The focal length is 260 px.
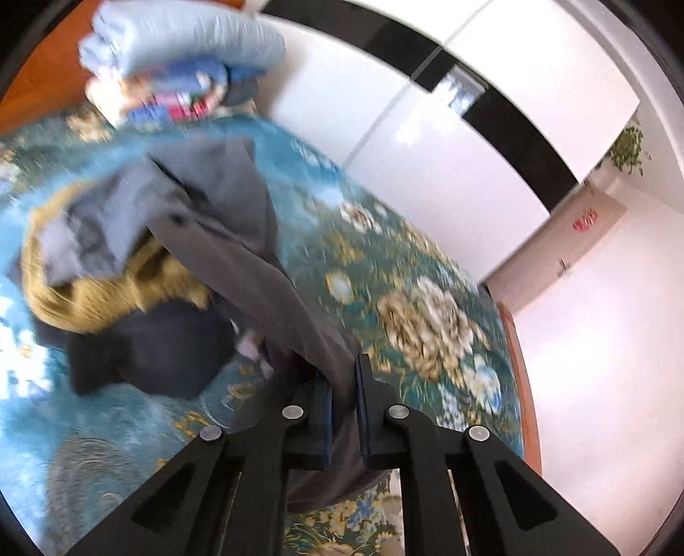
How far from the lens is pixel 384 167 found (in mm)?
1248

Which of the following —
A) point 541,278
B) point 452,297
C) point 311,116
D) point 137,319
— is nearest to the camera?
point 137,319

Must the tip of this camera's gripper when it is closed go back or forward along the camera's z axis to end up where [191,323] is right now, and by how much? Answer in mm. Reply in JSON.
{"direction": "forward", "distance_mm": 160}

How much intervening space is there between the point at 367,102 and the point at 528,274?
2.501 metres

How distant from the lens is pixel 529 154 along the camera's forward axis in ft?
3.178

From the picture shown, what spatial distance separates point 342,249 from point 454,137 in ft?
3.177

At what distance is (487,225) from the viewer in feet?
4.132

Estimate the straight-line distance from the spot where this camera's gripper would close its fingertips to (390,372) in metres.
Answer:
0.382

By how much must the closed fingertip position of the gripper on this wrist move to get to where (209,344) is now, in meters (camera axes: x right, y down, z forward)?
(-0.170, 0.027, 0.174)

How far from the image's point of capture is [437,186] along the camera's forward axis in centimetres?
122.8

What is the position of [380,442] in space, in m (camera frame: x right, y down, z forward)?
(0.012, 0.044, 0.069)

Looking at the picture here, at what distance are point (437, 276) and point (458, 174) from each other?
2.178 ft

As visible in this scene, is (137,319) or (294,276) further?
(294,276)

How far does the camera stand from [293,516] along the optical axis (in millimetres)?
232

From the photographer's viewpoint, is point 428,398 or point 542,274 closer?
point 428,398

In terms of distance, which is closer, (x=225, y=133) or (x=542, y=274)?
(x=225, y=133)

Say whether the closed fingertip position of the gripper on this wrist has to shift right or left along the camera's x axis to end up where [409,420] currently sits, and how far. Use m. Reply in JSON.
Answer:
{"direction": "right", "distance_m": 0.020}

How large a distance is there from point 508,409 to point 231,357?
0.784 metres

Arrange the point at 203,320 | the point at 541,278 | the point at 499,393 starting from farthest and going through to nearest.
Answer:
the point at 541,278, the point at 499,393, the point at 203,320

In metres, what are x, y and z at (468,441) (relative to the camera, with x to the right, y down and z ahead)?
(0.038, 0.044, 0.064)

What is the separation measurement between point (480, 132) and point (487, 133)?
41 millimetres

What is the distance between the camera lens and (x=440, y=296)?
0.822m

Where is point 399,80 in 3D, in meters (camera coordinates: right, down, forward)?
(0.288, -1.063, 0.959)

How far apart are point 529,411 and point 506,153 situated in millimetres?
1204

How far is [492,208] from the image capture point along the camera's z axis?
1201 millimetres

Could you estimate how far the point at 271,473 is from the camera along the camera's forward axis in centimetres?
5.4

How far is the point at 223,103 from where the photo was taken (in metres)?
0.756
